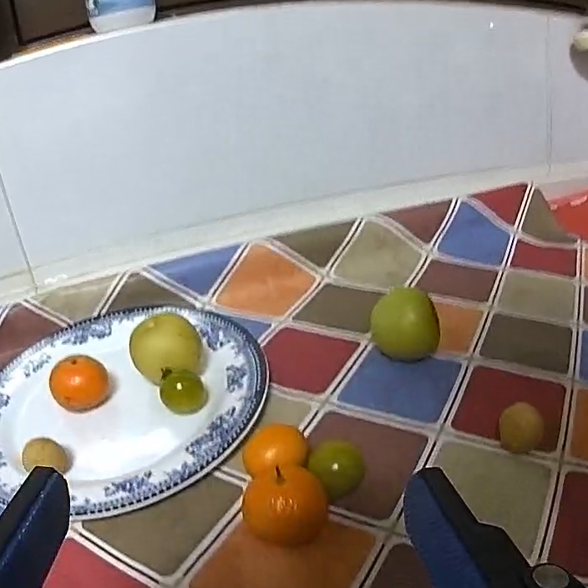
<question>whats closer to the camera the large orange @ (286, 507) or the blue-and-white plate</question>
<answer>the large orange</answer>
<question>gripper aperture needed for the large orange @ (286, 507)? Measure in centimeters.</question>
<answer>approximately 4 cm</answer>
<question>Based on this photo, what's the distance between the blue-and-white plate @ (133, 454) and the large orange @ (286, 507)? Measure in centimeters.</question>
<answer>approximately 12 cm</answer>
